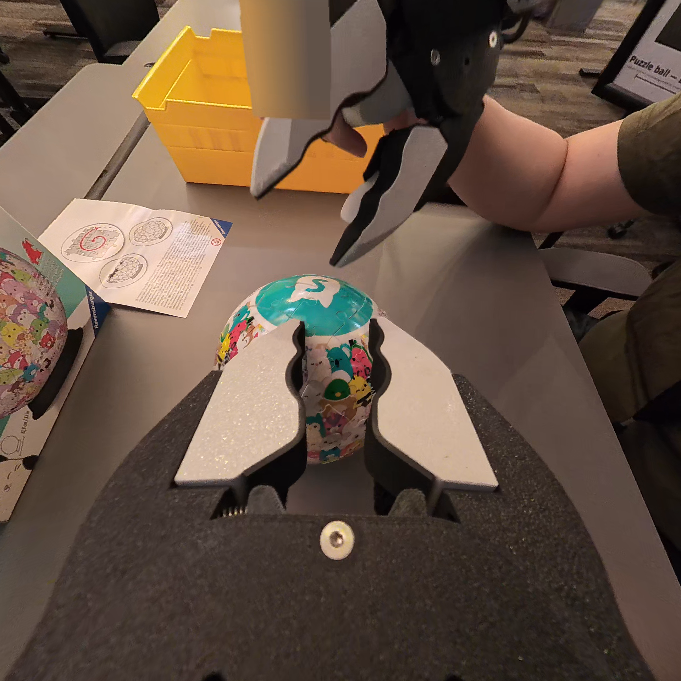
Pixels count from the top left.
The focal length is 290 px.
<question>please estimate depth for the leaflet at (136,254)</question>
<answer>32.8 centimeters</answer>
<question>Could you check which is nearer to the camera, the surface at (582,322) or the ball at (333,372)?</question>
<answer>The ball at (333,372)</answer>
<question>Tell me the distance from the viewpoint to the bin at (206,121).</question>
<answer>32.4 centimeters</answer>
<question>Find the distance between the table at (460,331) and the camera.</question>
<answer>31.0 centimeters</answer>
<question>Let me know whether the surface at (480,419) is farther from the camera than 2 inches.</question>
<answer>Yes</answer>
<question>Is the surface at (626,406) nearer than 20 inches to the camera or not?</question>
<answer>Yes</answer>
